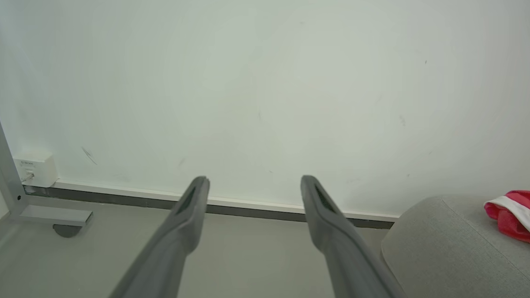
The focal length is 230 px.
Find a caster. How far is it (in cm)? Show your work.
Location: (66, 231)
Edge pixels: (54, 230), (77, 232)
Apparent span = √((77 − 54)² + (232 − 230)²) = 23 px
Physical span ≈ 6.0 cm
Depth = focal length × physical span ÷ apparent span = 230 × 6.0 ÷ 23 = 60.0 cm
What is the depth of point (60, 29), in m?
0.494
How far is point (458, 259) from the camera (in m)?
0.440
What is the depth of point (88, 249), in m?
0.592
